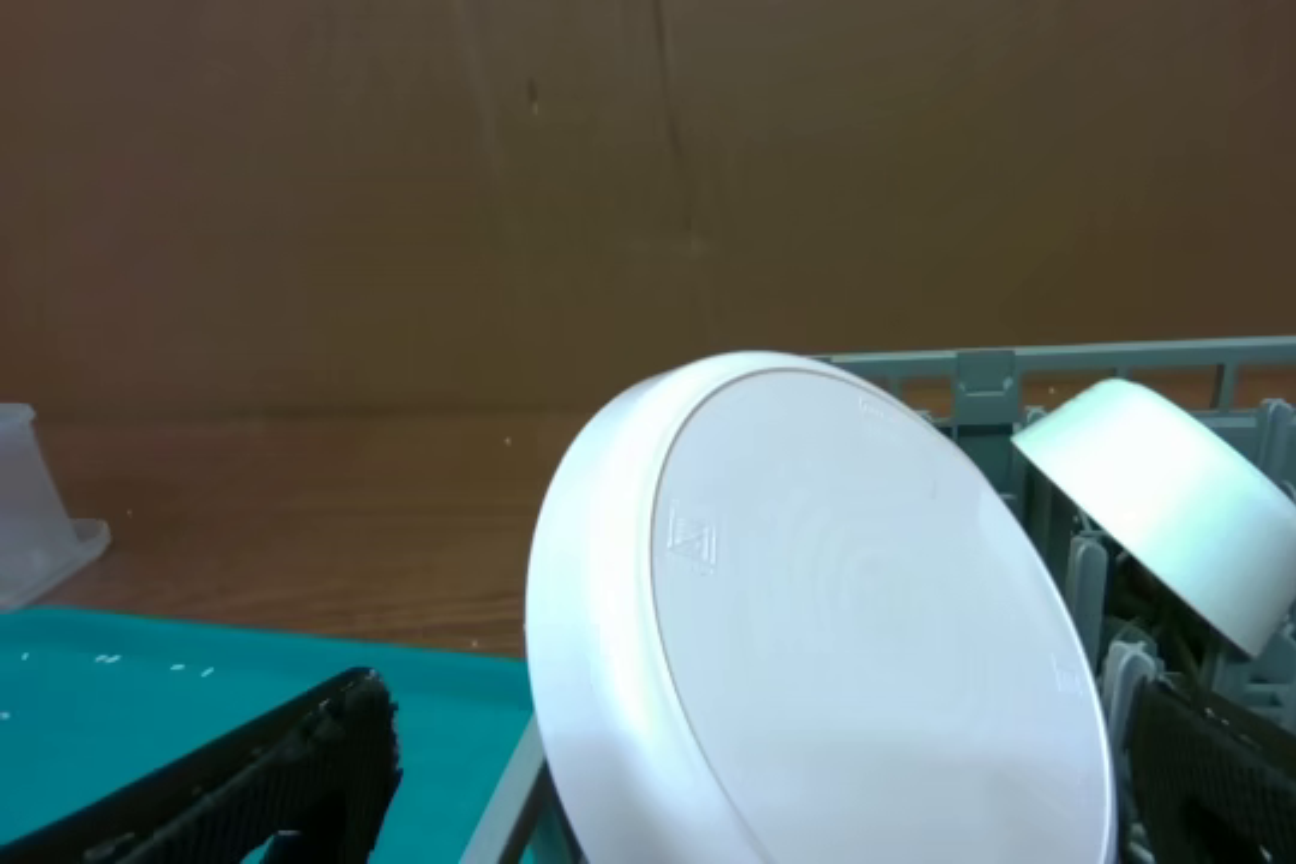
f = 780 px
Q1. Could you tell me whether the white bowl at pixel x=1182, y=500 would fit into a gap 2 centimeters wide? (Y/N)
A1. N.

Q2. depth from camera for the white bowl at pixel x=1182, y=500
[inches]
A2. 10.1

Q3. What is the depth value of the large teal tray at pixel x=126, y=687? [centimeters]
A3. 38.5

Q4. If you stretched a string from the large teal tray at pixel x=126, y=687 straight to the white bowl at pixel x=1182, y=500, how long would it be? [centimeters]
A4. 48.5

